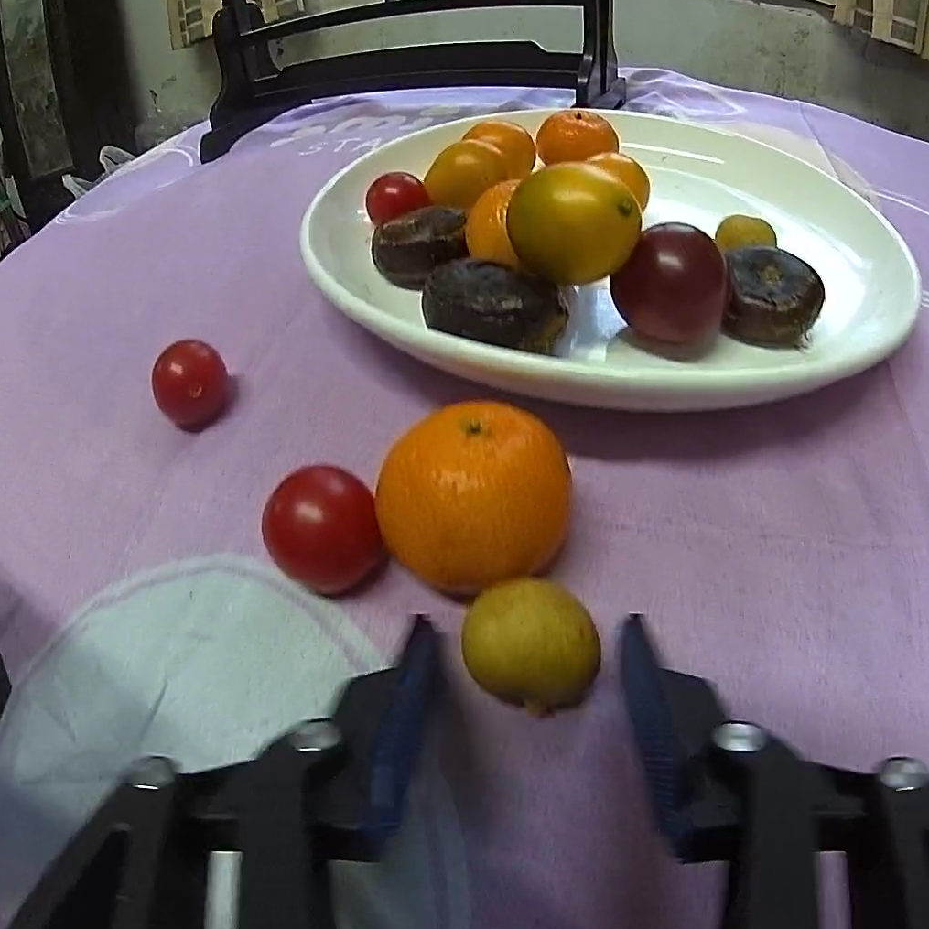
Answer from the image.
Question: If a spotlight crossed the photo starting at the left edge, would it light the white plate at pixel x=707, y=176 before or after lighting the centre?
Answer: after

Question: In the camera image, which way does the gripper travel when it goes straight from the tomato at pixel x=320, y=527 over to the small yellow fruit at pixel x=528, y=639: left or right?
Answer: right

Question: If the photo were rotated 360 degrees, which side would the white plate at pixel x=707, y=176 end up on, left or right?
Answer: right

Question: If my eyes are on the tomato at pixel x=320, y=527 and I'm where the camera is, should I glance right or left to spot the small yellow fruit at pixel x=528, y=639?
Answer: right

